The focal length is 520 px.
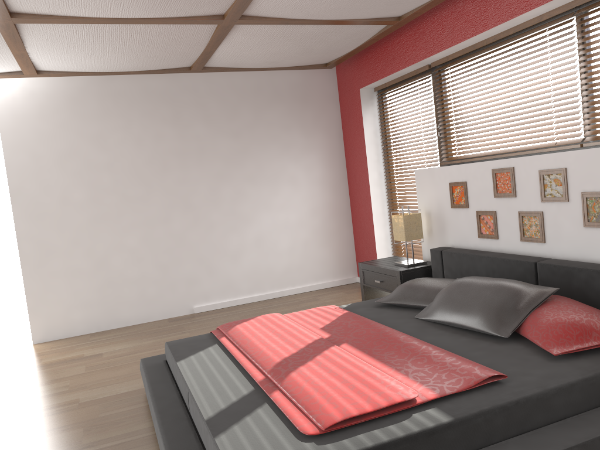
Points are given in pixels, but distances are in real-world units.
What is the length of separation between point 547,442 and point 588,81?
226 cm

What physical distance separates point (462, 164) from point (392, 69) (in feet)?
4.50

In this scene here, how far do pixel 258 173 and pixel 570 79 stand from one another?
3.16m

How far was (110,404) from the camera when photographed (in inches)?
124

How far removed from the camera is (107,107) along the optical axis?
498cm

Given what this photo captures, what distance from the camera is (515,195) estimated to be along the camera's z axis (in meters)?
3.43

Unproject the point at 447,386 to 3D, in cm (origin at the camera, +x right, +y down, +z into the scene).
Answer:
(58, 63, 203)

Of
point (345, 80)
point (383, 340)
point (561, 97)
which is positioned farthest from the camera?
point (345, 80)

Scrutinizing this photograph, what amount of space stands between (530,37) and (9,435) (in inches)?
158

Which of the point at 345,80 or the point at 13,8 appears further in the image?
the point at 345,80

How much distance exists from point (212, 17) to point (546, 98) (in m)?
2.29

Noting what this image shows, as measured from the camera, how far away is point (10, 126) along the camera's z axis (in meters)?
4.69

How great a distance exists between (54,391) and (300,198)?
313 cm

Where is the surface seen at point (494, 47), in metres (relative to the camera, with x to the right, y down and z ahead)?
(1.45, -1.32, 3.87)

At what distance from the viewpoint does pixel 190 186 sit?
529 cm

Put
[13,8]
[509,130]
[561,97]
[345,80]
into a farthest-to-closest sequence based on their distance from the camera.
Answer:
[345,80] > [509,130] > [561,97] > [13,8]

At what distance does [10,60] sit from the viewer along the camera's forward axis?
3.95 m

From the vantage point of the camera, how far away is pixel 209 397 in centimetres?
226

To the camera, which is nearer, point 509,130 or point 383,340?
point 383,340

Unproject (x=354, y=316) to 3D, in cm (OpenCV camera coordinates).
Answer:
(33, 56, 320)

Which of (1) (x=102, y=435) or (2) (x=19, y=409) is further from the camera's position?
(2) (x=19, y=409)

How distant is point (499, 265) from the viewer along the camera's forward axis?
3.40 m

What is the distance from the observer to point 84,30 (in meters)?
3.44
